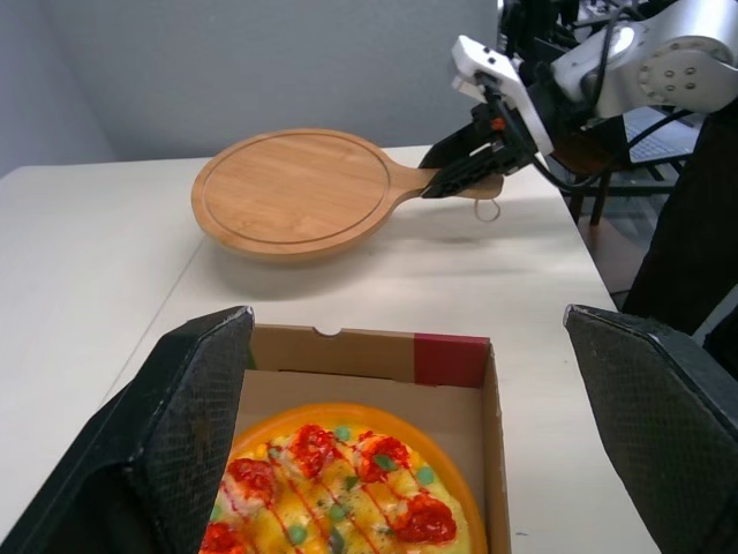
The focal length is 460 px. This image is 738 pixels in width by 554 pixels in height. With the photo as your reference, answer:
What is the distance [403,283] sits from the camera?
1.349ft

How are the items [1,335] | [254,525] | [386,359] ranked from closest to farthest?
[254,525] → [386,359] → [1,335]

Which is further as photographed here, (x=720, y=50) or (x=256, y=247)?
(x=256, y=247)

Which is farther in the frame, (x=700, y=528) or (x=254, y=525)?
(x=254, y=525)

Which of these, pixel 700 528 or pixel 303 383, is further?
pixel 303 383

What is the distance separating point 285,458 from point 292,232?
19.3 cm

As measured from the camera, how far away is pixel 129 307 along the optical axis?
421mm

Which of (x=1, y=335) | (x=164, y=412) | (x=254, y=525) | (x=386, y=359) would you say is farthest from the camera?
(x=1, y=335)

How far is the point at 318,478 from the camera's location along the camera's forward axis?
0.851 ft

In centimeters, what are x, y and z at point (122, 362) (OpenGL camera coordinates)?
(-20.3, -7.1, -36.8)

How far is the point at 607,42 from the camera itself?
0.325m

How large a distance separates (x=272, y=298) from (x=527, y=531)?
0.268 metres

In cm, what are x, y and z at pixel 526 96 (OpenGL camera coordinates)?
(12.0, 13.9, -34.8)

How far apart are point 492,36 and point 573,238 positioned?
28.0 cm

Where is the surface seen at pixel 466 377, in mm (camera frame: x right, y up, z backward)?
(65, -69, -311)

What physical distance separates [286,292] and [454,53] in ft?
0.798

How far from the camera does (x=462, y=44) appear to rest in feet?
1.107

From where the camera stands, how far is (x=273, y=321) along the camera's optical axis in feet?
1.271

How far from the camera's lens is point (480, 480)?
0.270 metres

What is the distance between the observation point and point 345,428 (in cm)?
28.4

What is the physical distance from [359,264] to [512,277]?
0.142 meters

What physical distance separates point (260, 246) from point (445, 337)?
0.176 m

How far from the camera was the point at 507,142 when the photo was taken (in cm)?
36.0
